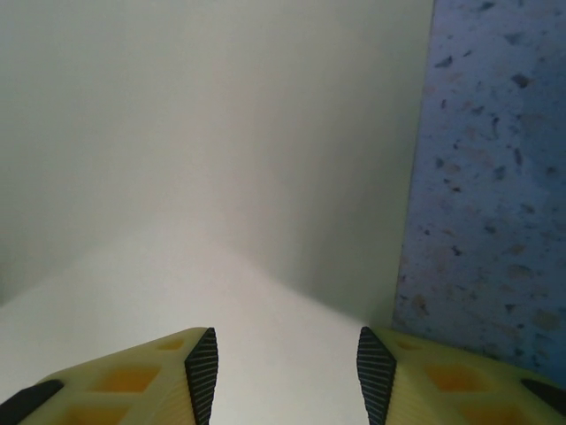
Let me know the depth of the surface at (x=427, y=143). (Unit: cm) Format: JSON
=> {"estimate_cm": 7}
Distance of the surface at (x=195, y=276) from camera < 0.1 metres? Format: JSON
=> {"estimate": false}
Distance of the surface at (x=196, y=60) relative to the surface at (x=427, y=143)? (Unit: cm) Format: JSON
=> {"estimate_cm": 8}
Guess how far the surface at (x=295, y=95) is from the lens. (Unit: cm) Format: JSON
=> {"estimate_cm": 9}
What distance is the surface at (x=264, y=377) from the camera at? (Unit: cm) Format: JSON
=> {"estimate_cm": 12}
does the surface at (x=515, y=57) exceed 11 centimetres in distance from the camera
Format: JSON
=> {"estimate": false}
